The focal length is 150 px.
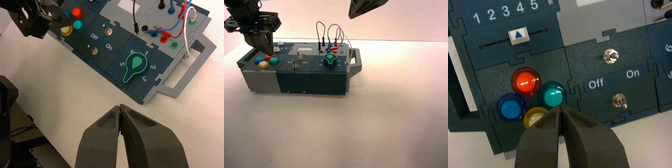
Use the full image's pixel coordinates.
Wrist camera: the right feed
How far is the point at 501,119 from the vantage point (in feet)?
0.541

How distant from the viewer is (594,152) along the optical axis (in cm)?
7.0

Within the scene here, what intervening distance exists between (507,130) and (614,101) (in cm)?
13.0

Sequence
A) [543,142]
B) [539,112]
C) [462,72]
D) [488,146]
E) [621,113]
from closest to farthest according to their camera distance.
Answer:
[543,142] → [539,112] → [621,113] → [462,72] → [488,146]

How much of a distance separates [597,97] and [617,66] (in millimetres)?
42

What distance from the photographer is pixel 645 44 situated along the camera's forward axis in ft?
0.597

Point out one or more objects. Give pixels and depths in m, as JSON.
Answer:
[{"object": "white slider", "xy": [518, 35], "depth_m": 0.143}, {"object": "green button", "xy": [553, 96], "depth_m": 0.163}]

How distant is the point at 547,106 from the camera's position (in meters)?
0.166

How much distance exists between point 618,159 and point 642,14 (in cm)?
16.9

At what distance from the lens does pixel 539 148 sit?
7.0 cm

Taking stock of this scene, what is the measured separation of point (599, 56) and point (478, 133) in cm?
22.8

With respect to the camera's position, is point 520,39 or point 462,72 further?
point 462,72

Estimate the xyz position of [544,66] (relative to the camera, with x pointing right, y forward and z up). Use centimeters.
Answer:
(-1.7, 16.5, 1.9)

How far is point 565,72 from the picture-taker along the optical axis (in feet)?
0.558

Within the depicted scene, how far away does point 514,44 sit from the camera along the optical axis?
156 millimetres

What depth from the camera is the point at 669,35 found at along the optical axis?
18.6 centimetres

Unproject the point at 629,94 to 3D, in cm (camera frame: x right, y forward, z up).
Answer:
(8.4, 18.7, -1.2)

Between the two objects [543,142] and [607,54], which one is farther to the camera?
[607,54]
